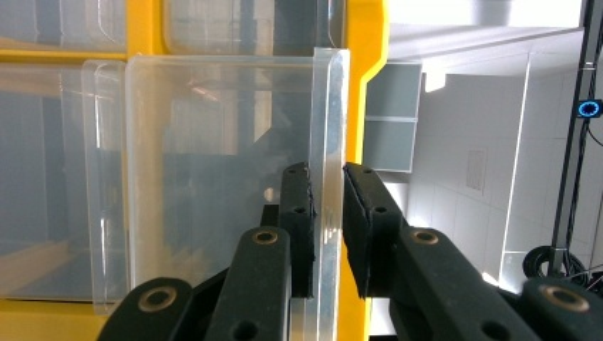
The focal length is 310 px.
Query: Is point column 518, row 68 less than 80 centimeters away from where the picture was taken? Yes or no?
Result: no
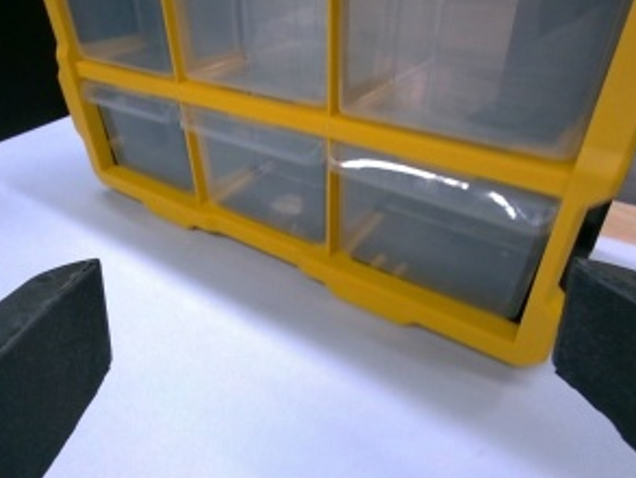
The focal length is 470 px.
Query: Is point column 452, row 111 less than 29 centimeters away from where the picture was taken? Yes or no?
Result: yes
